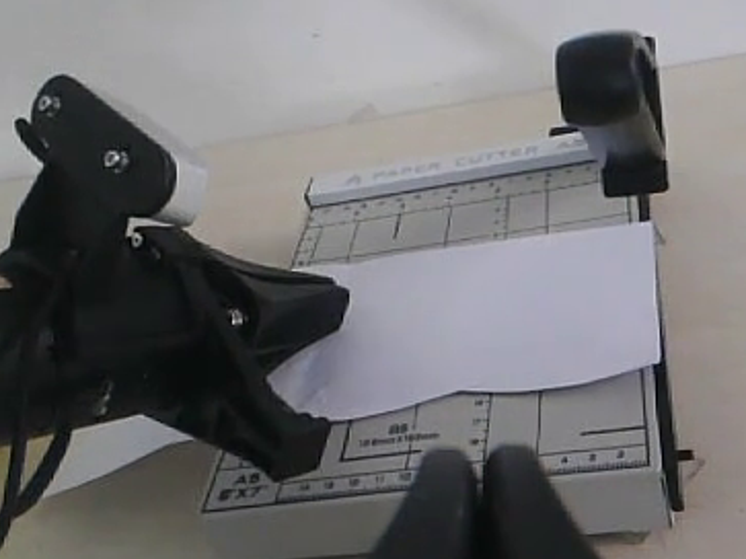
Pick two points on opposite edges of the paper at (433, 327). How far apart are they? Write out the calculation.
Real size ≈ 15.2 cm
Edges: (312, 345), (656, 296)
Apparent size = √((656 − 312)² + (345 − 296)²) = 347 px
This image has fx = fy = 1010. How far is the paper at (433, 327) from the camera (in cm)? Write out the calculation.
Depth = focal length × real size / apparent size = 1010 × 15.2 / 347 = 44.2 cm
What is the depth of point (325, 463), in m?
0.394
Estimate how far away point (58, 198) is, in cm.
34.2
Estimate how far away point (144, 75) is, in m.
0.701
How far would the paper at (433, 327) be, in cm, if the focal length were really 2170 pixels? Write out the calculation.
Depth = focal length × real size / apparent size = 2170 × 15.2 / 347 = 95.1 cm
